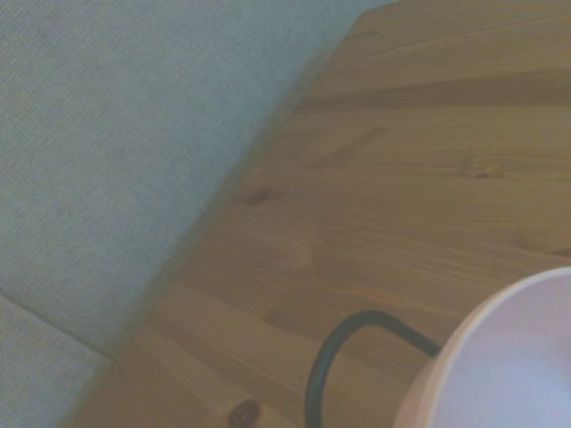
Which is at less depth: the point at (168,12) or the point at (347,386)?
point at (347,386)
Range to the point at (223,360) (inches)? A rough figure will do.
15
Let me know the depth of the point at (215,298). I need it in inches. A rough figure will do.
18
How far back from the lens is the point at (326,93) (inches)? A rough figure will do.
22
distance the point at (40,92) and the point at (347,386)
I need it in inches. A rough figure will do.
15
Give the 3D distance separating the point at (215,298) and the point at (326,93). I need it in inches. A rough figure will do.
9
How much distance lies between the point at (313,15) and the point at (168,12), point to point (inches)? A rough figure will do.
8
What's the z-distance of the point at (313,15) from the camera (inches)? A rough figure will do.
27
